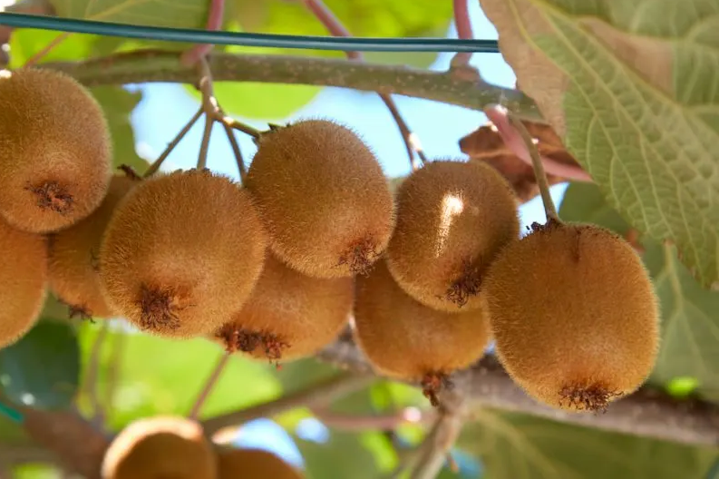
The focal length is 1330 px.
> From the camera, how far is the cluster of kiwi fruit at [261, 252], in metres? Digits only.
0.41
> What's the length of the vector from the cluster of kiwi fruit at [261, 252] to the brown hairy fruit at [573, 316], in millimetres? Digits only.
96
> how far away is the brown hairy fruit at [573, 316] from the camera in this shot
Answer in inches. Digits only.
15
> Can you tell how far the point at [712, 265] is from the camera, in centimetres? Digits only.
41
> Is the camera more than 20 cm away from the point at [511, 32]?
Yep.
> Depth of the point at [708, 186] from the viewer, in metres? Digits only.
0.41
